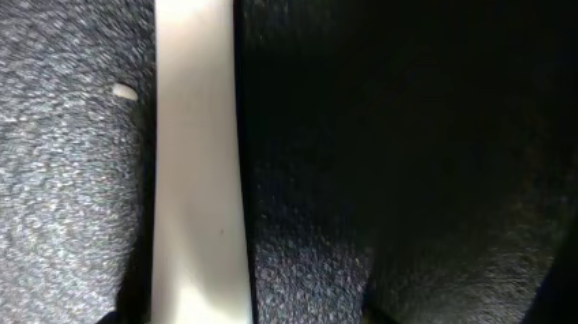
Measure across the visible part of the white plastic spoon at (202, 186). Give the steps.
Real span ≈ 1.6 cm
Edge pixels: (156, 186), (241, 186)
Span in pixels = 241 - 156 = 85 px
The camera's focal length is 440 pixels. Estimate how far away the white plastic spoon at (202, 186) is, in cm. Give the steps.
Distance = focal length × real span / span in pixels = 440 × 1.6 / 85 = 8.3 cm
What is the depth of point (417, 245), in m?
0.090
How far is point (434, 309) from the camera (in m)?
0.096
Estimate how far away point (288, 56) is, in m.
0.076
